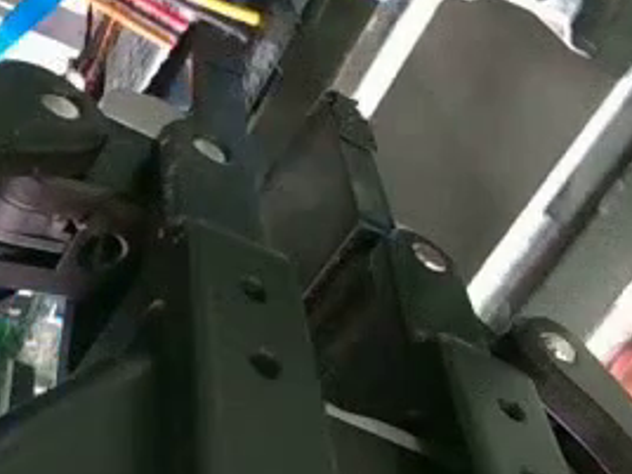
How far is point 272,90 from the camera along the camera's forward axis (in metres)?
0.186

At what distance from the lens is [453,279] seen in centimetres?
12.5

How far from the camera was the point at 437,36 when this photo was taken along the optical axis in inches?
12.12

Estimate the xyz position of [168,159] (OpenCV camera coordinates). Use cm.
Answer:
(-1.7, -0.9, 10.9)

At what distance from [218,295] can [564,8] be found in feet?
0.394

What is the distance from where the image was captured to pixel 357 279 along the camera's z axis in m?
0.124

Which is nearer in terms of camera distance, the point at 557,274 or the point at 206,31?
the point at 206,31

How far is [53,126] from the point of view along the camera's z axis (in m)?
0.103

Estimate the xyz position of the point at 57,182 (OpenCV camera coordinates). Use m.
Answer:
(-0.029, -0.006, 0.101)

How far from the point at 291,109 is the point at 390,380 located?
0.304 ft

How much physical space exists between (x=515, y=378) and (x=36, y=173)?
55 millimetres

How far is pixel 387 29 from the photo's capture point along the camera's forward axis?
0.599 feet

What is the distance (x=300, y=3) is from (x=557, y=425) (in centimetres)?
9.5

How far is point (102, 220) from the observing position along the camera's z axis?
0.349 feet

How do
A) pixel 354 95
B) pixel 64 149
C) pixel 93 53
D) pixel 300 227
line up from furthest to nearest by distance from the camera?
pixel 93 53 > pixel 354 95 > pixel 300 227 > pixel 64 149

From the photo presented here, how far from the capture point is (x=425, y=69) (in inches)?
12.09

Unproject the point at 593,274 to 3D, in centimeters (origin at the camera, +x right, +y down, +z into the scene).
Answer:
(5.5, 0.7, 19.9)

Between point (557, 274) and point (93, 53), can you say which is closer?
point (557, 274)

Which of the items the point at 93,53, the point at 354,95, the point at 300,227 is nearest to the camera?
the point at 300,227

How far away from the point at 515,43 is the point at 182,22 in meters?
0.115

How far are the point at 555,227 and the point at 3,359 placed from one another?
246mm

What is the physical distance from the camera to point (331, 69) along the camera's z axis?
0.186 m
